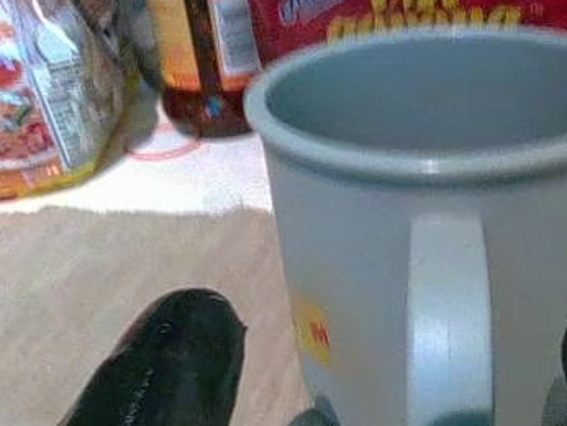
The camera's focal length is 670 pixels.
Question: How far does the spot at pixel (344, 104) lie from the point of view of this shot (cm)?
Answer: 16.9 cm

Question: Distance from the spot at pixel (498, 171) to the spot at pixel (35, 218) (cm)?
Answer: 22.9 cm

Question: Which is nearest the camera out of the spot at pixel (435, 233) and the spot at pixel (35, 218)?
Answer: the spot at pixel (435, 233)

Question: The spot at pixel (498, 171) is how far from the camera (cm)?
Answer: 10.5 cm

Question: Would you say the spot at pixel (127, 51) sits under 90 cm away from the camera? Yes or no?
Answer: yes

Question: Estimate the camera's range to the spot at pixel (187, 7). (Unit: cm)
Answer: 31.3 cm

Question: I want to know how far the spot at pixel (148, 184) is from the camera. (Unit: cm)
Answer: 30.6 cm

